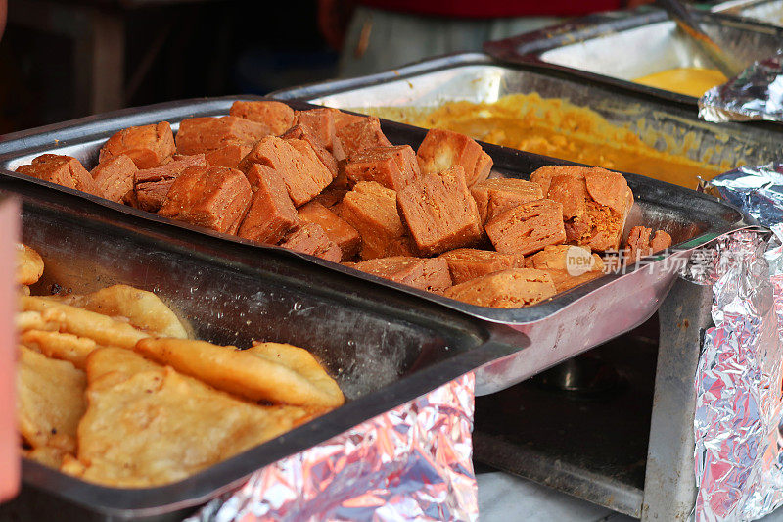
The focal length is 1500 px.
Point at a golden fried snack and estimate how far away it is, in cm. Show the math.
Pixel: (163, 425)
Opposite edges: (79, 427), (308, 417)
Apparent span = sqrt((308 - 79)**2 + (427 - 417)**2) = 229 px
Real span ~ 11.2 cm
Depth = focal length * real span / apparent span = 1500 * 11.2 / 229 = 73.4 cm
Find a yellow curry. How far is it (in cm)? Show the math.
Pixel: (556, 134)
Opposite edges: (362, 111), (732, 166)
Apparent span = sqrt((732 - 362)**2 + (166 - 111)**2) = 374 px
Real span ~ 32.5 cm
Depth = focal length * real span / apparent span = 1500 * 32.5 / 374 = 130.3 cm
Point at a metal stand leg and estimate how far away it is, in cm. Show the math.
Pixel: (674, 403)
Opposite edges: (665, 519), (686, 282)
Apparent span = sqrt((686 - 665)**2 + (519 - 282)**2) = 238 px
Real span ~ 15.1 cm
Depth = focal length * real span / apparent span = 1500 * 15.1 / 238 = 95.2 cm
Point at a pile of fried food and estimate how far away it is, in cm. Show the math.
Pixel: (369, 199)
Opposite edges: (17, 169), (663, 248)
Apparent span = sqrt((663 - 17)**2 + (248 - 169)**2) = 651 px
Real span ~ 41.0 cm
Depth = focal length * real span / apparent span = 1500 * 41.0 / 651 = 94.5 cm
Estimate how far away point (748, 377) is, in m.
0.946
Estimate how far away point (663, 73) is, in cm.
149.3
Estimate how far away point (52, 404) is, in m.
0.749
